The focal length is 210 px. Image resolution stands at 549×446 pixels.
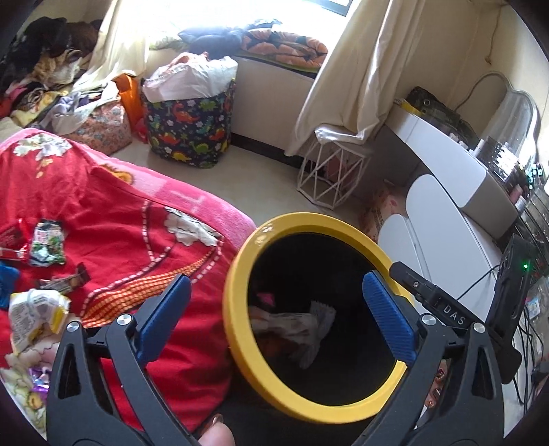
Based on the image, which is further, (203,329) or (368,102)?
(368,102)

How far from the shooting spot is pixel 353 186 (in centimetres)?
116.8

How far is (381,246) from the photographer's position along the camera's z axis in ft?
2.452

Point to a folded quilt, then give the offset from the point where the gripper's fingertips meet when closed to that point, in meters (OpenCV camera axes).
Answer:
(285, 43), offset (0.066, -1.079, 0.808)

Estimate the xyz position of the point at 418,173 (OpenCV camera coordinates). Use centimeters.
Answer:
(95.7, -30.1, 113.9)

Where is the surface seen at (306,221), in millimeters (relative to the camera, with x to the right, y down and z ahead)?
(43, 4, 279)

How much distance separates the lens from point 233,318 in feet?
0.496

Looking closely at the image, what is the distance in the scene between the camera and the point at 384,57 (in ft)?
2.284

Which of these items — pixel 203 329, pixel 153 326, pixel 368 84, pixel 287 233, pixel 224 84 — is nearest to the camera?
pixel 153 326

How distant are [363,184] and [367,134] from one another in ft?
1.499

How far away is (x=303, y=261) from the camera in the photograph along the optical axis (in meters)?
0.309

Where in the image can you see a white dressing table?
[456,172]

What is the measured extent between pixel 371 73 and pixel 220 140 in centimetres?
89.1

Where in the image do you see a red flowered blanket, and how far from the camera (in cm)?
(113, 220), 20.6 cm

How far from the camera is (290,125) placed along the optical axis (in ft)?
4.154

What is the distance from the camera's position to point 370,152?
1004mm

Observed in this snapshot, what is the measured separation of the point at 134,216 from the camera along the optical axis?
218 mm

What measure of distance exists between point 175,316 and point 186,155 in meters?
1.134

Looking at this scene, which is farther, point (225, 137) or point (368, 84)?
point (225, 137)

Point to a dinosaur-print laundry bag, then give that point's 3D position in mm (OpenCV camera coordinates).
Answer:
[190, 132], at (-423, -436, 953)

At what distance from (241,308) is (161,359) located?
0.306ft
